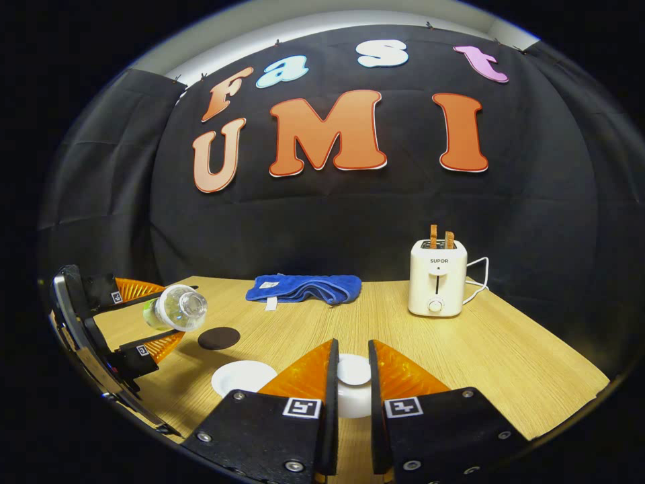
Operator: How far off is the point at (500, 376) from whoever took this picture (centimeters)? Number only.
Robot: 14.5
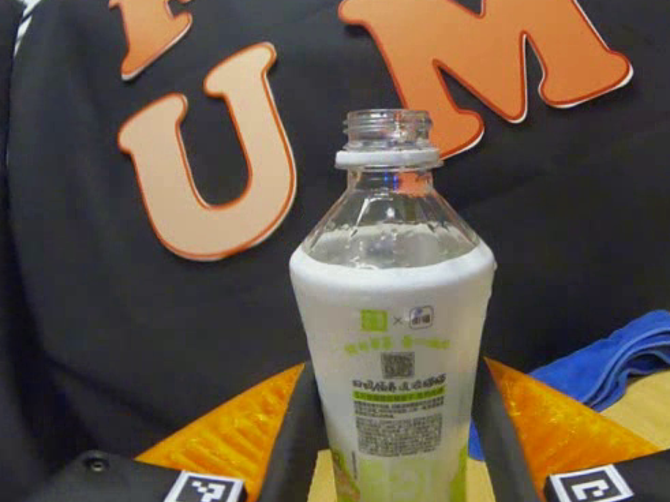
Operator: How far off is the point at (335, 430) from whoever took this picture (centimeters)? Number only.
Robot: 12.9
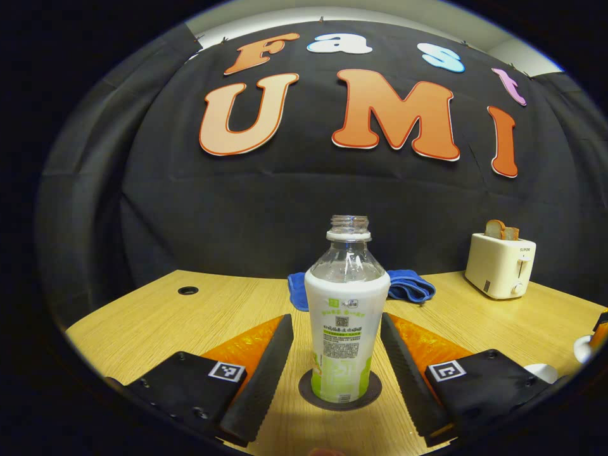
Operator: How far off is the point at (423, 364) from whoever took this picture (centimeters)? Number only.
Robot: 6.6
